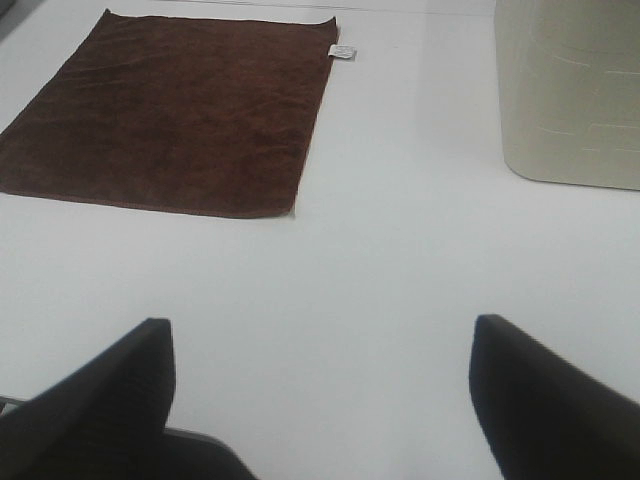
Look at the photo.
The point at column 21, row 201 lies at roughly 46.4 centimetres from the camera.
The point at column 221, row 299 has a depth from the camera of 39.7 centimetres.
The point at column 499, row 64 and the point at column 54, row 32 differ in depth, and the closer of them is the point at column 499, row 64.
